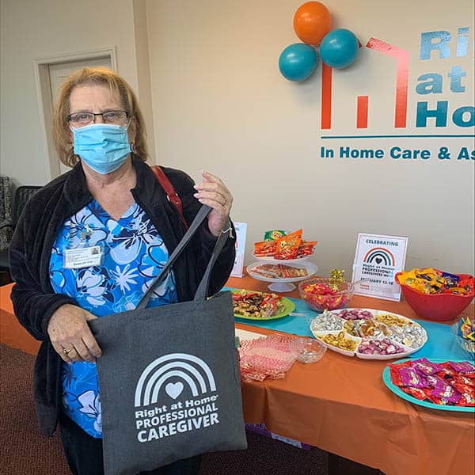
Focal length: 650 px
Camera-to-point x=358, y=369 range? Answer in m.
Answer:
1.65 m.
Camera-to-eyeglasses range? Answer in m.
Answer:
1.51 m.
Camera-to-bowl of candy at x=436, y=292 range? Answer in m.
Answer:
1.87 m.
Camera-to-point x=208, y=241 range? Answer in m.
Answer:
1.48 m.
